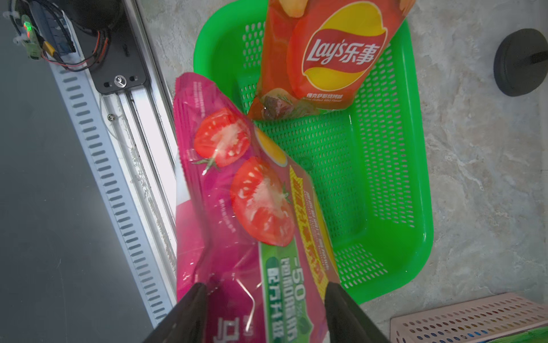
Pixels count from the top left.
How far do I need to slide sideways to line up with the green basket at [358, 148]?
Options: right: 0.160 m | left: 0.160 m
right: 0.160 m

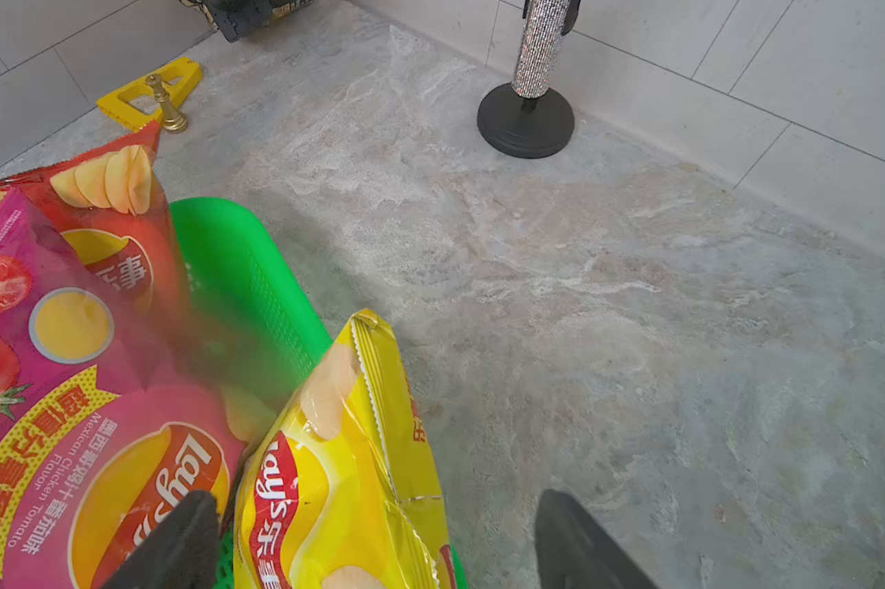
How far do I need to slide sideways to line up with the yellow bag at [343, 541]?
left: 0.015 m

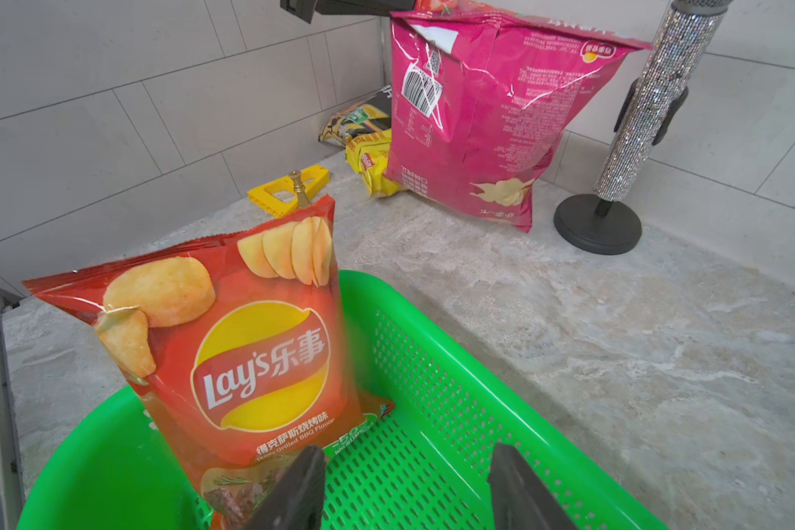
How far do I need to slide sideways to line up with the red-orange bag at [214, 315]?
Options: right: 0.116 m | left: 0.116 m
left: 0.116 m

